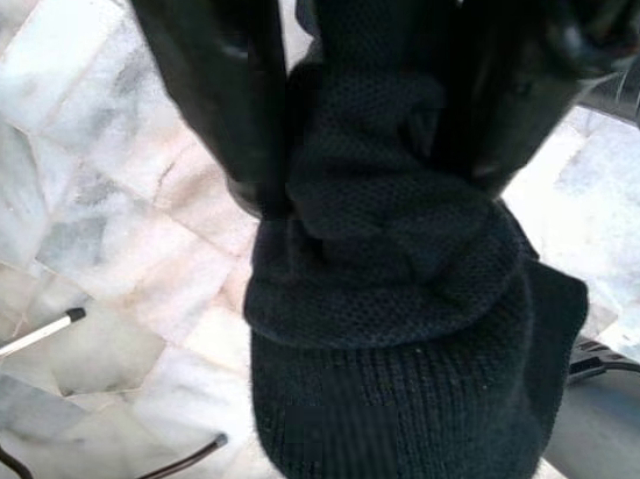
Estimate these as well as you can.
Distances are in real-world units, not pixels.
Measured point to point, the spot at pixel x=162, y=306 and the spot at pixel x=143, y=387 are 0.182 m apart.
The distance between the lens and the spot at pixel x=34, y=301 is 0.877 m.
Comparing the spot at pixel x=584, y=272 and the spot at pixel x=143, y=387, the more distant object is the spot at pixel x=143, y=387.
The estimated depth of the spot at pixel x=624, y=144 from the camera is 0.888 m.
From the viewpoint of this photo, the spot at pixel x=162, y=306 is 0.889 m away.
